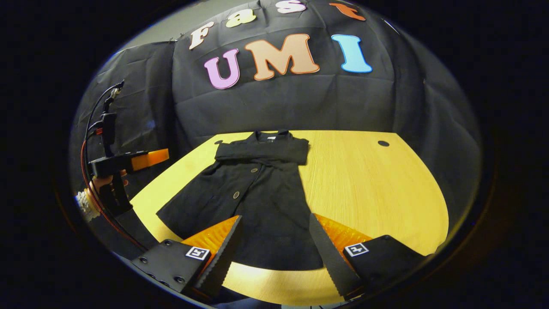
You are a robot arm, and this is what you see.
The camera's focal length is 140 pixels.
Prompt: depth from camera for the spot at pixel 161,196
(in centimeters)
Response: 36.6 cm

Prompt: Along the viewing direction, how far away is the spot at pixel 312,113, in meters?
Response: 0.669 m

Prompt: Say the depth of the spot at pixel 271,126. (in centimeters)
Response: 79.3 cm

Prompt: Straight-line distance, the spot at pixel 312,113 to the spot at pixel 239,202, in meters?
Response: 0.618 m

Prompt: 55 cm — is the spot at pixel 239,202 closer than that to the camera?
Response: yes

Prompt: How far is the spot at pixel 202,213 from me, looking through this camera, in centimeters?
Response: 29.4 cm

